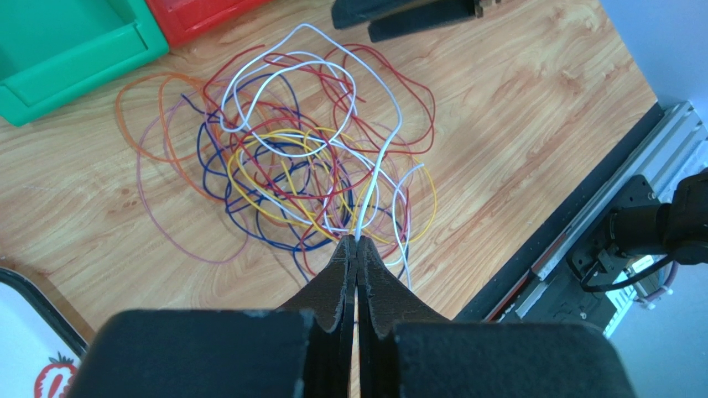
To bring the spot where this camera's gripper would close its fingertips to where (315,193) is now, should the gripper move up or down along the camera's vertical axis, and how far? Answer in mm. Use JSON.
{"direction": "up", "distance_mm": 27}

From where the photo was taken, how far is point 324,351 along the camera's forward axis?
0.141 ft

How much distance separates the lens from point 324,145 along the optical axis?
1.125 feet

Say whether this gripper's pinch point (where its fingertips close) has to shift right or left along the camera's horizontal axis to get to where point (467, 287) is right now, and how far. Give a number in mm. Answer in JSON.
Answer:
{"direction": "right", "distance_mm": 117}

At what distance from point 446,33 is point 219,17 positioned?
262 mm

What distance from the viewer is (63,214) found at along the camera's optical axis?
26.9 cm

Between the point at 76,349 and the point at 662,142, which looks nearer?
the point at 76,349

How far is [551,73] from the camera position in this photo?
0.487m

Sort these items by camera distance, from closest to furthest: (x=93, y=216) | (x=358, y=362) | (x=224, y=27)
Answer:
(x=358, y=362), (x=93, y=216), (x=224, y=27)

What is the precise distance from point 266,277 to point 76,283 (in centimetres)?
14.0

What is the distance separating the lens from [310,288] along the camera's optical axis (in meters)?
0.092

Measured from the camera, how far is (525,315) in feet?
1.335

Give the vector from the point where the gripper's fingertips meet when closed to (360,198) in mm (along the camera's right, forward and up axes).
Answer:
(2, 208, 22)

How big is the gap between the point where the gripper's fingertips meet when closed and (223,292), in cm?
19.8

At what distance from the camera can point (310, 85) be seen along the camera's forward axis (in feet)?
1.174

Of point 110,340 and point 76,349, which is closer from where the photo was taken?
point 110,340

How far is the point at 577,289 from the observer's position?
440 millimetres

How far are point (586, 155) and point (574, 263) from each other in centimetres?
15.5

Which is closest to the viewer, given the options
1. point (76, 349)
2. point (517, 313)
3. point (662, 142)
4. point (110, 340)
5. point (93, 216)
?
point (110, 340)

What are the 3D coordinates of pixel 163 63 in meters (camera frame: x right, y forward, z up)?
(-0.171, 0.311, 0.121)

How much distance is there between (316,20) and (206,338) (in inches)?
15.58

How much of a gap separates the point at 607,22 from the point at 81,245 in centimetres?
73.1

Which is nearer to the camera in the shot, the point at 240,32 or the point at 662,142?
the point at 240,32

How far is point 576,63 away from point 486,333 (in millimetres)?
602

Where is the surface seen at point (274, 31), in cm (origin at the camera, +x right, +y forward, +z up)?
(-8.4, 35.2, 16.9)

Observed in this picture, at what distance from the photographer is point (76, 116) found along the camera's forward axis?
282mm

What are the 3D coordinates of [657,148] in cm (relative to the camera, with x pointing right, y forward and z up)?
(45.9, 54.6, 8.3)
